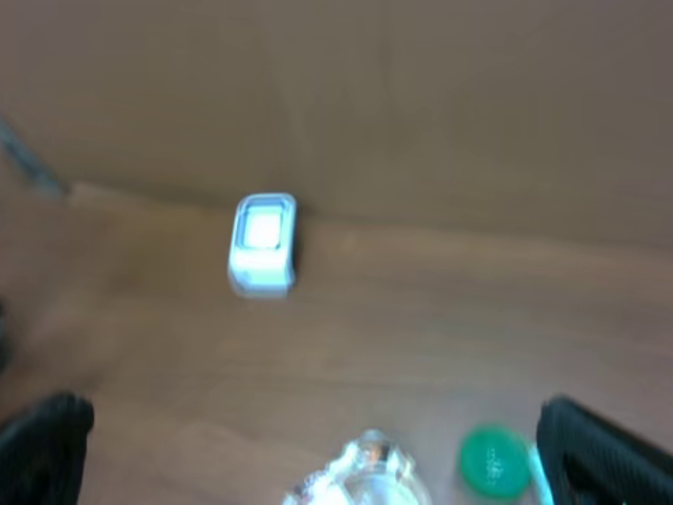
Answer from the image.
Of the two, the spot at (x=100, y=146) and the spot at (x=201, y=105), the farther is the spot at (x=100, y=146).
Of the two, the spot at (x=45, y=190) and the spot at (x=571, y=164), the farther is the spot at (x=45, y=190).
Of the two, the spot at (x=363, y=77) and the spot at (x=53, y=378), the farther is the spot at (x=53, y=378).
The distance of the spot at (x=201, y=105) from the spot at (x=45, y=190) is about 0.577 metres.
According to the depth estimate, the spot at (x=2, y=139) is 0.938 metres from the camera.
